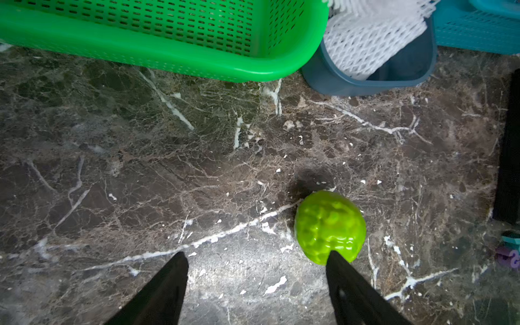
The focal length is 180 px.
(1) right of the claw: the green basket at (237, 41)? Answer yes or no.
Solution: no
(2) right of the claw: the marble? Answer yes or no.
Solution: no
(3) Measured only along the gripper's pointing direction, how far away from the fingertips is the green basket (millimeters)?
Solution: 207
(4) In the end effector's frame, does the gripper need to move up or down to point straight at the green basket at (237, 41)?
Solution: up
